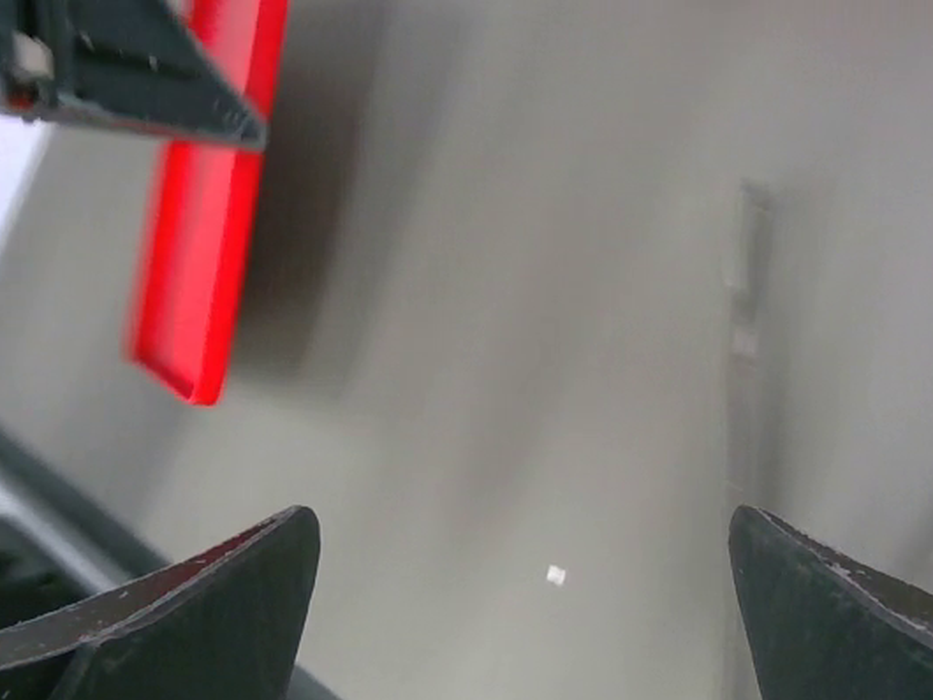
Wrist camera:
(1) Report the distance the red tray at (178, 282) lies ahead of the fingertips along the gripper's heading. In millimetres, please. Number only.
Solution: 219
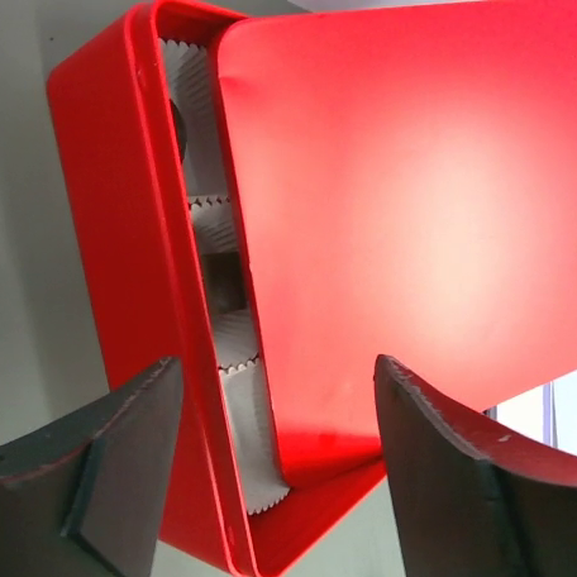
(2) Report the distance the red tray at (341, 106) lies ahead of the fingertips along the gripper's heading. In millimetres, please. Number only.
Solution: 98
